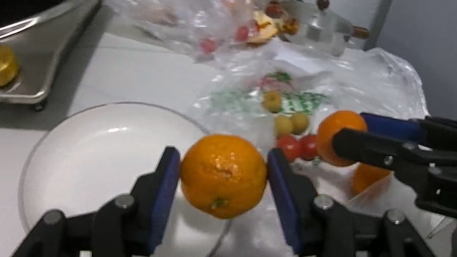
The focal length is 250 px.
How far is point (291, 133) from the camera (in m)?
0.27
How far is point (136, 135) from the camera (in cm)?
23.3
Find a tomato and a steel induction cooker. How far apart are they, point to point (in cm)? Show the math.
Tomato: at (289, 144), depth ≈ 24.3 cm
Steel induction cooker: at (34, 17), depth ≈ 24.5 cm
Difference in the image plane ≈ 34.6 cm
Depth difference = 24.5 - 24.3 = 0.2 cm
Total distance = sqrt(difference in the image plane^2 + depth difference^2) = sqrt(34.6^2 + 0.2^2) = 34.6 cm
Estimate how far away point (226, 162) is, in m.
0.11
